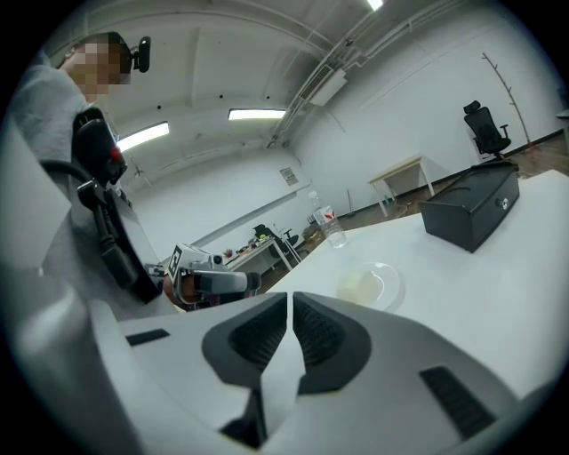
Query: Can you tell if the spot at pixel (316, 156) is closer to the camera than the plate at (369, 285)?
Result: nope
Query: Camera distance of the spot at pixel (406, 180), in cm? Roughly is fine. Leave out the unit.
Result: 216
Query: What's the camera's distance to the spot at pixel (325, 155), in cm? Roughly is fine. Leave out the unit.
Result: 319
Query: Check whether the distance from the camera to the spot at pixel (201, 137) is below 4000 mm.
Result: yep
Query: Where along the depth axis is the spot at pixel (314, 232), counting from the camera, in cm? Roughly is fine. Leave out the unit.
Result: 339
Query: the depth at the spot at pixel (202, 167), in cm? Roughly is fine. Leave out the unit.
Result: 250
